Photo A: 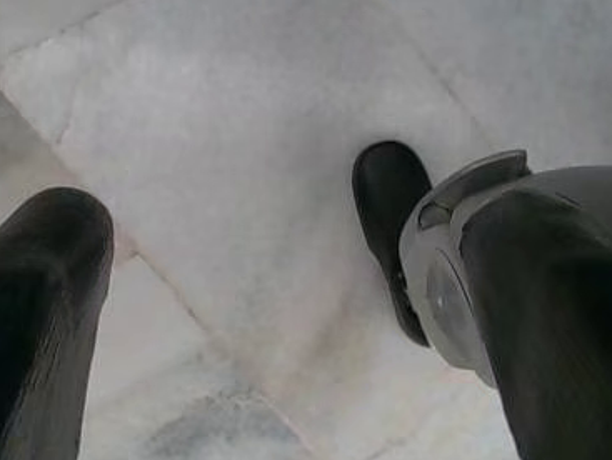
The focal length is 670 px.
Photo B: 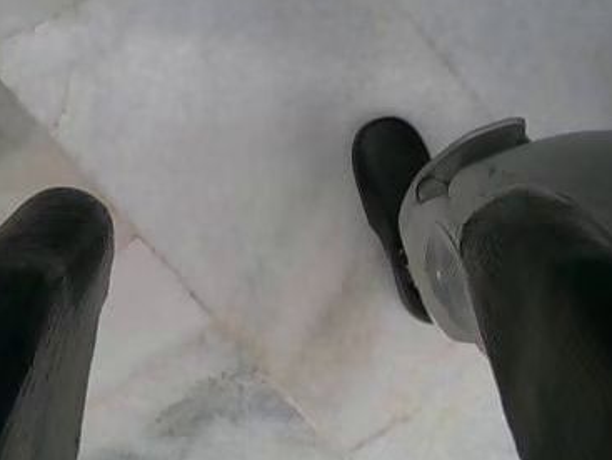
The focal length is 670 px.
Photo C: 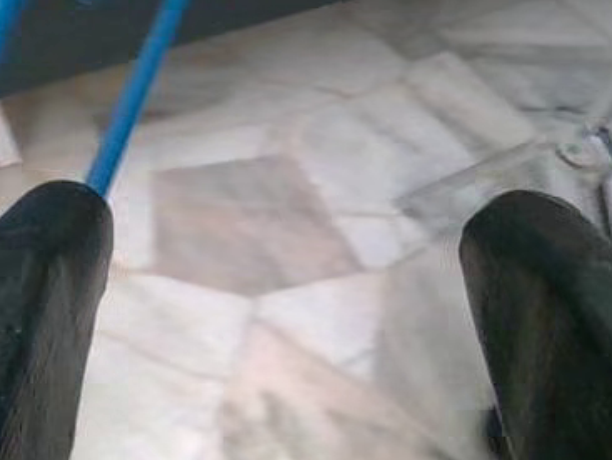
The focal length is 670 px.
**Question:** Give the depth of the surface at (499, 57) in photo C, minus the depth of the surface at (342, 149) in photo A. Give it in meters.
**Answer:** 0.424 metres

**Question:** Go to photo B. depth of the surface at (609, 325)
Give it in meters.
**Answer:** 0.073 metres

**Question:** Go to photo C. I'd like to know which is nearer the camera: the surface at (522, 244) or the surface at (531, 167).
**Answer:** the surface at (522, 244)

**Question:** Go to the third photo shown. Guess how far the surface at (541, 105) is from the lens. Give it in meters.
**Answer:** 0.955 metres

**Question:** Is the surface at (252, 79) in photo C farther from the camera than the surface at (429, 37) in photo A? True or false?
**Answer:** true

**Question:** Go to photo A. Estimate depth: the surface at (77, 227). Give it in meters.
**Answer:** 0.087 metres

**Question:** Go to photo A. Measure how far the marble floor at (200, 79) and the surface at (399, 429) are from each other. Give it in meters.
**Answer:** 0.354 metres

